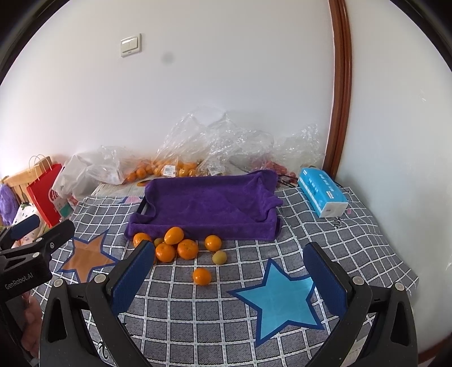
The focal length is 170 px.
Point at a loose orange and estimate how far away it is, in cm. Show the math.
Pixel: (180, 246)
Edge pixels: (177, 246), (198, 253)
Apparent size = √((198 − 177)² + (253 − 246)²) = 22 px
Actual size ≈ 4.2 cm
Depth = focal length × actual size / apparent size = 170 × 4.2 / 22 = 32.5 cm
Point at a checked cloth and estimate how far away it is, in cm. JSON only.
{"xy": [197, 310], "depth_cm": 22.9}
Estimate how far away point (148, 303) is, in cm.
22.9
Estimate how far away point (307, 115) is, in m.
0.59
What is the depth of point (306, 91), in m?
0.53
